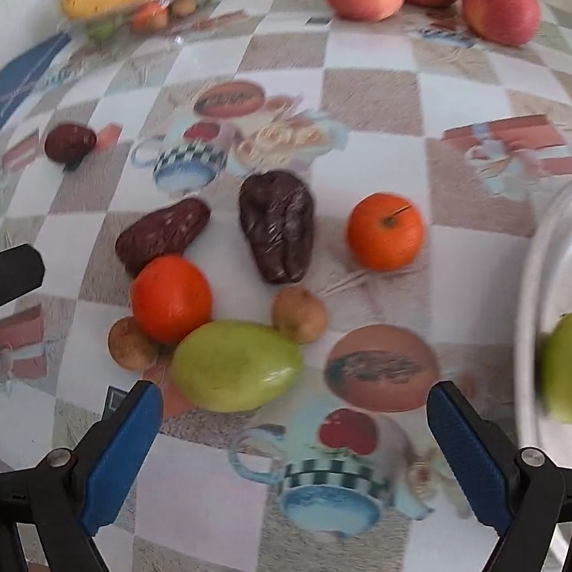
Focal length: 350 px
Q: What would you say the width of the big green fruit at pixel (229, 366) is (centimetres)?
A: I'd put it at 3.5 centimetres.
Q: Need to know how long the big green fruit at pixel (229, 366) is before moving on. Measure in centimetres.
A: I make the big green fruit at pixel (229, 366) about 5.1 centimetres.
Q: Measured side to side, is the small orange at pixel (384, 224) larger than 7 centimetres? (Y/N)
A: N.
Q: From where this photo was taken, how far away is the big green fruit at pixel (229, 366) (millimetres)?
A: Its depth is about 126 millimetres.
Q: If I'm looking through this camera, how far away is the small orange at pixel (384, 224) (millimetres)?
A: Looks like 144 millimetres.
